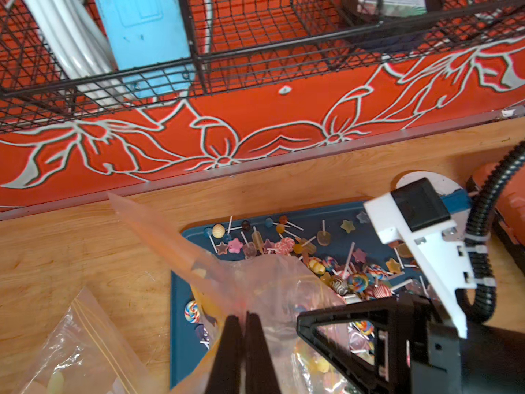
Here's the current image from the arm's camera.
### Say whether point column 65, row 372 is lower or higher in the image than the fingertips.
lower

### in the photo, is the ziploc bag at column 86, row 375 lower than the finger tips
yes

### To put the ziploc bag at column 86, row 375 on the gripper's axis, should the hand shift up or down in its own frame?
down

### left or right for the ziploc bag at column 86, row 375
left

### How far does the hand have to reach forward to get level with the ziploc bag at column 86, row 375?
approx. 4.9 inches

